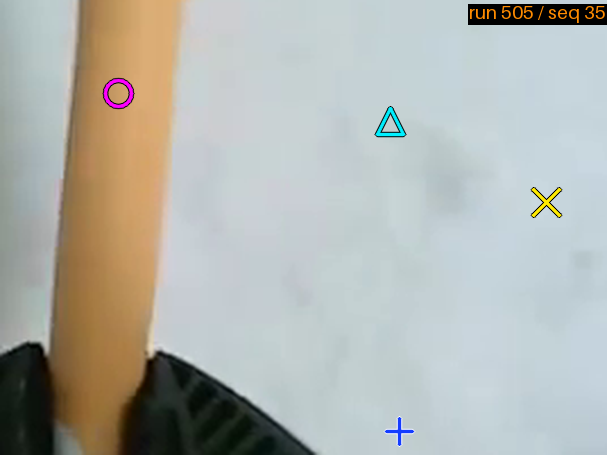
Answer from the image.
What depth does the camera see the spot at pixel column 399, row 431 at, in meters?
Roughly 0.157 metres.

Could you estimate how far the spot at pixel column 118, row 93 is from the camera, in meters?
About 0.117 metres.

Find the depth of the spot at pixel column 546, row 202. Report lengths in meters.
Looks like 0.152 metres.

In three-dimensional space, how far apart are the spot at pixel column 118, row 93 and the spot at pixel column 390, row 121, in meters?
That's roughly 0.046 metres.

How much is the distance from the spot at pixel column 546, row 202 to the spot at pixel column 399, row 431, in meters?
It's about 0.040 metres.

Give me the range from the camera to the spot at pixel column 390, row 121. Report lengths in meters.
Looks like 0.148 metres.

